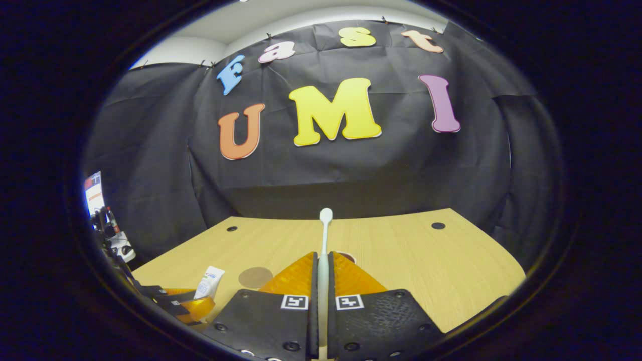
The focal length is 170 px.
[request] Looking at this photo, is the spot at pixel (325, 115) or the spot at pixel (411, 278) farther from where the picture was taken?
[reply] the spot at pixel (325, 115)
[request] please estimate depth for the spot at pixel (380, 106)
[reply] 0.55 m
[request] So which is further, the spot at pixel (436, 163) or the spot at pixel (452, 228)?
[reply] the spot at pixel (436, 163)
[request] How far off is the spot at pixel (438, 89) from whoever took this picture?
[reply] 0.43 m
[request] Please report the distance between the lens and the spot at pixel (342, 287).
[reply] 0.08 m
